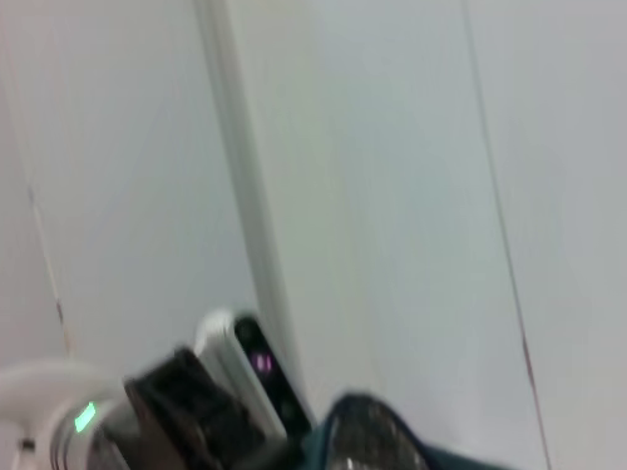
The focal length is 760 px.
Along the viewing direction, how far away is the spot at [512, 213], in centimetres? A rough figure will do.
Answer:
70 centimetres.
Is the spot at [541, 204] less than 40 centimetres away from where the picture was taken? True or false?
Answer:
False
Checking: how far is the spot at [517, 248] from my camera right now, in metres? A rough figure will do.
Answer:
Roughly 0.71 metres.
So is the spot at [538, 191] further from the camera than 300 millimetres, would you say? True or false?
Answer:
True
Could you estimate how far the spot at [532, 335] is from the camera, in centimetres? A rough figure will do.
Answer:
I'd say 72 centimetres.
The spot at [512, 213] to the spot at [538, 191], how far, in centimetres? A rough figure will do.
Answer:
Straight line: 5 centimetres.
